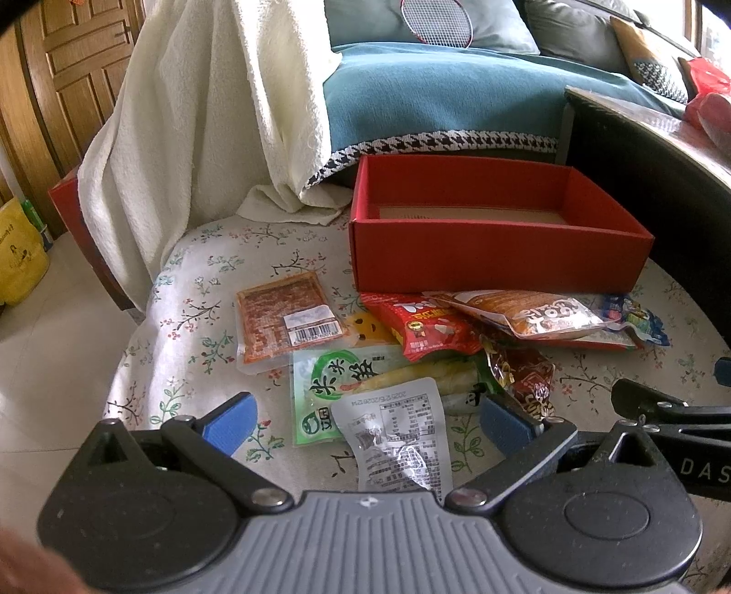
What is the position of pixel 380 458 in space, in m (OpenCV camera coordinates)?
(0.008, 0.083, 0.184)

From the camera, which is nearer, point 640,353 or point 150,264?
point 640,353

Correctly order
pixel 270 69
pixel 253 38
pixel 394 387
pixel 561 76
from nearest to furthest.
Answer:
1. pixel 394 387
2. pixel 253 38
3. pixel 270 69
4. pixel 561 76

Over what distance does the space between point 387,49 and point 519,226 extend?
0.62 metres

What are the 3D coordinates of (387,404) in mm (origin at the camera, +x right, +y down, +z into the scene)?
(13, 55, 201)

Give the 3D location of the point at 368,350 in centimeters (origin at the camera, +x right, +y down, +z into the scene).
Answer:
(0.2, 2.5, 23.5)

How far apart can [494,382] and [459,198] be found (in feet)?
0.89

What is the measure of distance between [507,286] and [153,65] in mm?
455

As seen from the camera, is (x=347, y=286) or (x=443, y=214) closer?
(x=347, y=286)

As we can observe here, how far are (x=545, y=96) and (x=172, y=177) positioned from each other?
0.51 meters

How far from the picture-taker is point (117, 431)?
72 millimetres

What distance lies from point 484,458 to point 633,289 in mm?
256

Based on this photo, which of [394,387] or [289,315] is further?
[289,315]

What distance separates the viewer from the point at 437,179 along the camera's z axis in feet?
1.26

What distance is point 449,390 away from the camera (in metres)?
0.21

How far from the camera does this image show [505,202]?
396mm

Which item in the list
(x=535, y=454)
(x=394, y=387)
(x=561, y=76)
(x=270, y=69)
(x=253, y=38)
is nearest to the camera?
(x=535, y=454)

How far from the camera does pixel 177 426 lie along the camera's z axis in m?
0.08

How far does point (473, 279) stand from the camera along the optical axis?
27.1 centimetres

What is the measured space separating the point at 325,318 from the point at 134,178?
32.3 centimetres

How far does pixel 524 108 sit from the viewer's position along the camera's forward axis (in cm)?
36.2

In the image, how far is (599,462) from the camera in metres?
0.06

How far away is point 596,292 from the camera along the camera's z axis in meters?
0.27
